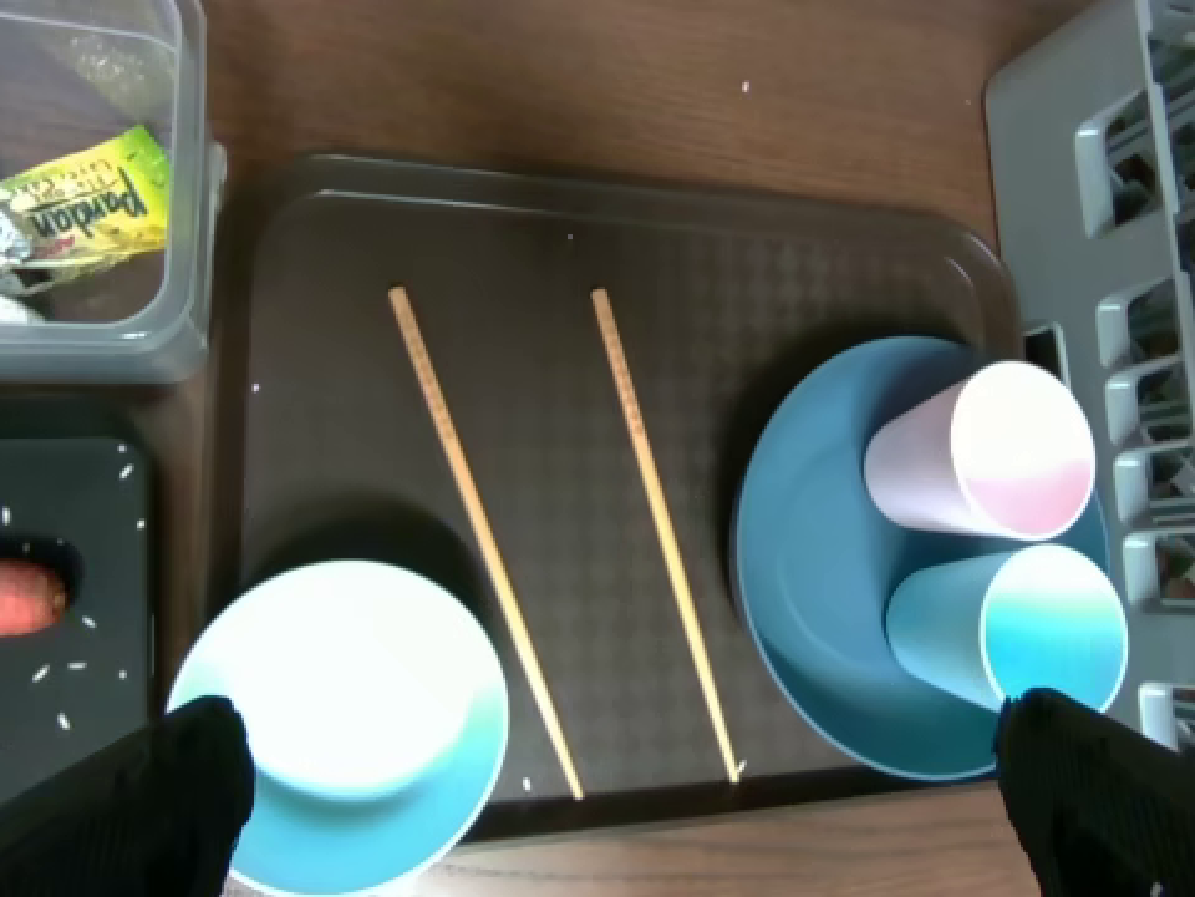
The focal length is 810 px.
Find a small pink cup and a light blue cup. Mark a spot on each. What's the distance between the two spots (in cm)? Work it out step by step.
Small pink cup: at (979, 459), depth ≈ 36.3 cm
Light blue cup: at (1007, 621), depth ≈ 37.1 cm
Offset in the image plane ≈ 7.6 cm
Depth offset = 37.1 − 36.3 = 0.8 cm
Straight-line distance = √(offset in the image plane² + depth offset²) = √(7.6² + 0.8²) = 7.6 cm
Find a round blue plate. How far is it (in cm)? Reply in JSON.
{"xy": [825, 556], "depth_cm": 40.2}
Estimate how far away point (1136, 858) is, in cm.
7.2
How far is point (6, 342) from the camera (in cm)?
27.7
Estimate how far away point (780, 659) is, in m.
0.379
